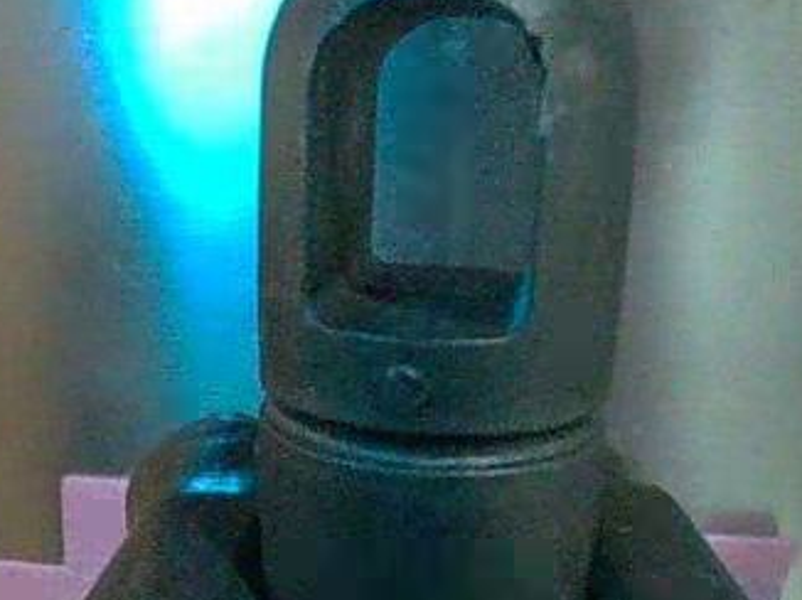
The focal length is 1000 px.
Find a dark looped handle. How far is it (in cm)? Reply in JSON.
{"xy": [375, 345], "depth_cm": 6.1}
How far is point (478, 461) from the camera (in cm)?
6.1
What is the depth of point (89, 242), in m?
0.330
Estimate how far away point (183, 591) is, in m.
0.067
